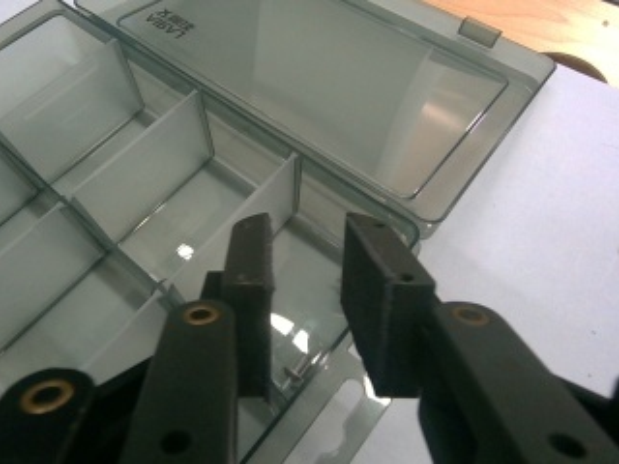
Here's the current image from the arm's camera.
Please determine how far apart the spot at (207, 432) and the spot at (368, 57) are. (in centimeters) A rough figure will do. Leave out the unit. 22
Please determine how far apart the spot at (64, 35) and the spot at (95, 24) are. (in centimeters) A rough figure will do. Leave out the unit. 3
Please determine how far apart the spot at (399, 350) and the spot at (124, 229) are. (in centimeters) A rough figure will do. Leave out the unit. 13
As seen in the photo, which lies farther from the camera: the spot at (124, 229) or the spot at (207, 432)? spot at (124, 229)
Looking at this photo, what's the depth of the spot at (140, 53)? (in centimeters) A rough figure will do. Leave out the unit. 17
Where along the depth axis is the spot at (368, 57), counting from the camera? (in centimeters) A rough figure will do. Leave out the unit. 23
